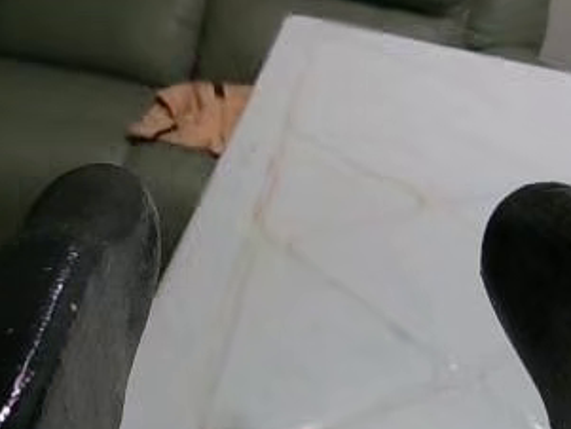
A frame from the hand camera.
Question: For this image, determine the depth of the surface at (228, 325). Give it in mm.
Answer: Around 320 mm.

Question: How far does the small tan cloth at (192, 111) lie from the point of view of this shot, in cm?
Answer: The small tan cloth at (192, 111) sits about 116.4 cm away.

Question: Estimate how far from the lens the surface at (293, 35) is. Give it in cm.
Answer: Roughly 78.9 cm from the viewpoint.

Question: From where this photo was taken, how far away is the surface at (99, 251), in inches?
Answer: I'd say 3.0 in.

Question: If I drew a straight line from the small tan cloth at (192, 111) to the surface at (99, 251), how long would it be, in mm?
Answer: They're about 1108 mm apart.

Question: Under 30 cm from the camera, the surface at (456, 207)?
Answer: nope

